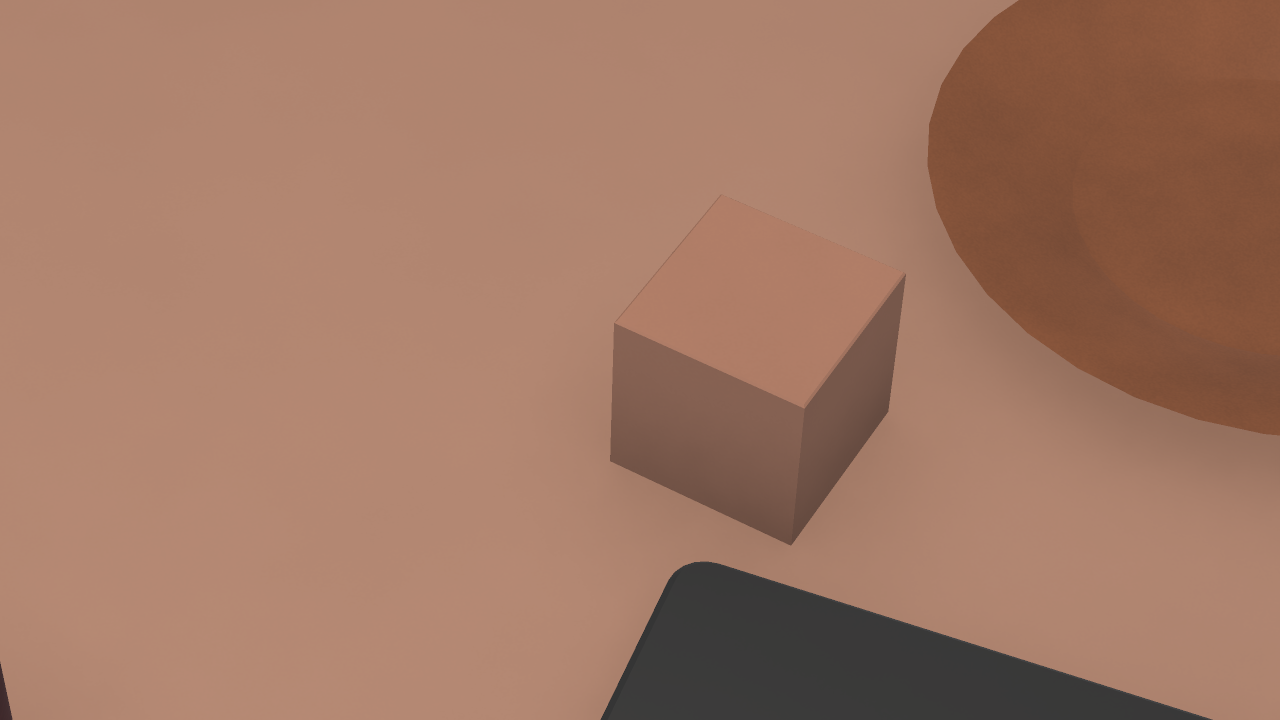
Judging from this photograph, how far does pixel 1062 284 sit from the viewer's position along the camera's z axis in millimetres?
779

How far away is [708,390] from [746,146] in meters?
0.134

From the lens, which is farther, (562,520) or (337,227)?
(337,227)

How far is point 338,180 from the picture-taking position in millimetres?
813

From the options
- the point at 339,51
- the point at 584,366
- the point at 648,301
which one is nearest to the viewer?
the point at 648,301

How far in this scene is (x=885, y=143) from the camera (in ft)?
2.719

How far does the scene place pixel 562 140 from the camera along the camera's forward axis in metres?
0.826

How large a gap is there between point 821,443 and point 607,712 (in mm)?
85

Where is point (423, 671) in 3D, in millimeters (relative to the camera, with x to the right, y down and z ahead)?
(-50, 72, 704)

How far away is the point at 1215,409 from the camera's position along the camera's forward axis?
0.743 metres

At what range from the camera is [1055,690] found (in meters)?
0.691

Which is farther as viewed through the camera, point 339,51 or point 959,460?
point 339,51

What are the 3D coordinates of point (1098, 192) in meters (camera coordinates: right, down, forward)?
(0.122, -0.045, 0.812)

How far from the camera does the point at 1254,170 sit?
2.688ft

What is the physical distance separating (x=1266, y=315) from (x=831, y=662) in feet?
0.550

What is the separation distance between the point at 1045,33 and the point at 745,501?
0.186 m

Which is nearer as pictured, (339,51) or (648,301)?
(648,301)

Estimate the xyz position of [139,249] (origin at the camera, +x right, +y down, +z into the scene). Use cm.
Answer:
(-13.0, -2.9, 79.4)

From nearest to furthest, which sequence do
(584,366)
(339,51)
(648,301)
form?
(648,301) < (584,366) < (339,51)

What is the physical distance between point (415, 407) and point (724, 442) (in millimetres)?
86

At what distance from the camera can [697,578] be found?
0.710 metres

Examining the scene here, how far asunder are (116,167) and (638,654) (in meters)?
0.219

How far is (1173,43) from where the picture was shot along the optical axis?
33.30 inches
